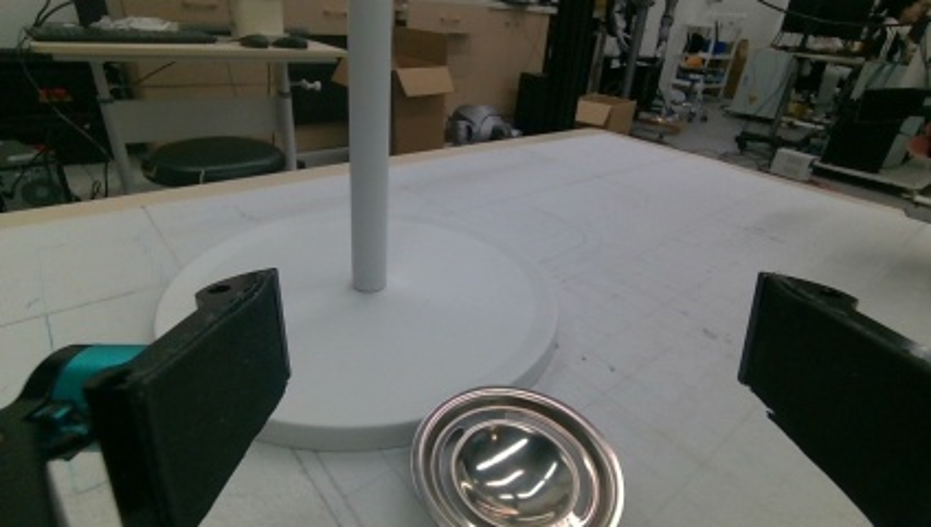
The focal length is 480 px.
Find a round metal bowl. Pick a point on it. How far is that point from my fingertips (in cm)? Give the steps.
Where the fingertips would meet: pixel (506, 295), depth ≈ 11.4 cm
Round metal bowl: pixel (514, 466), depth ≈ 17.0 cm
Ahead = object depth - fingertip depth = 17.0 - 11.4 = 5.6 cm
Right of the fingertips ≈ 0.8 cm
Down from the fingertips ≈ 6.5 cm
Total distance = sqrt(ahead^2 + right^2 + down^2) = sqrt(5.6^2 + 0.8^2 + 6.5^2) = 8.6 cm
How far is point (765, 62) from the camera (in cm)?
419.6
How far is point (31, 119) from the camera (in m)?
2.06
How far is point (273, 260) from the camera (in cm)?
28.3
